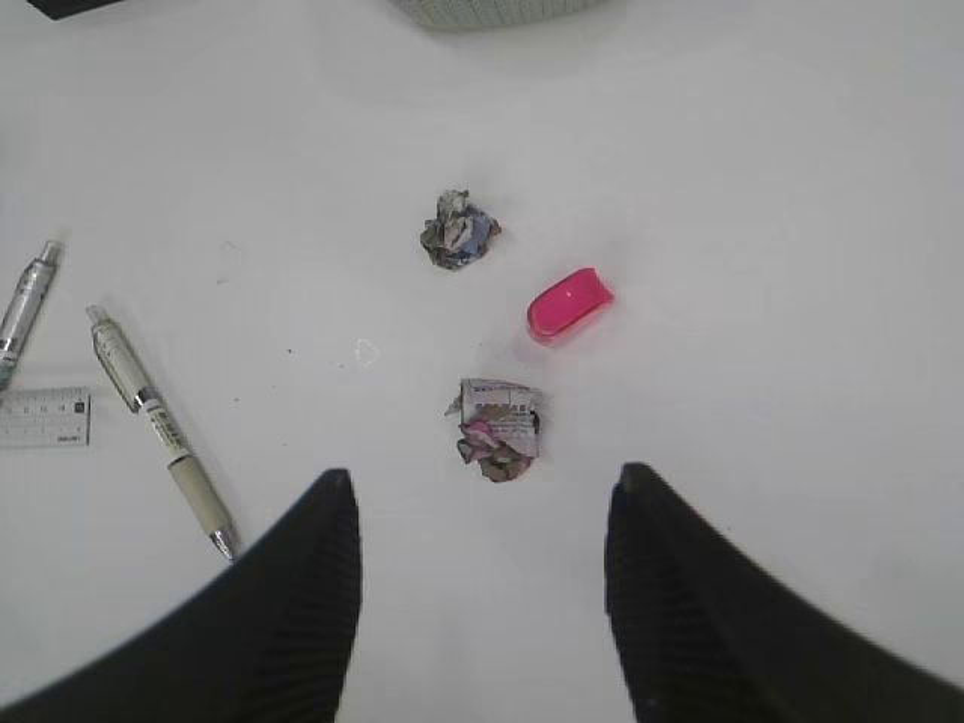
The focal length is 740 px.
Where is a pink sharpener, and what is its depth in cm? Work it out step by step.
Position in the image: (568, 302)
Opposite edges: (528, 329), (603, 281)
Apparent size = √((603 − 528)² + (329 − 281)²) = 89 px
Physical size ≈ 3.9 cm
Depth = focal length × physical size / apparent size = 740 × 3.9 / 89 = 32.4 cm
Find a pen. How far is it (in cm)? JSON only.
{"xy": [158, 430], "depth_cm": 36.2}
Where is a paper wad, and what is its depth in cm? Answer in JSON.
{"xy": [497, 427], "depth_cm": 31.4}
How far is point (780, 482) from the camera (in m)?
0.32
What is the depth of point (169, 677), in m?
0.07
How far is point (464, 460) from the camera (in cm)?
31.8
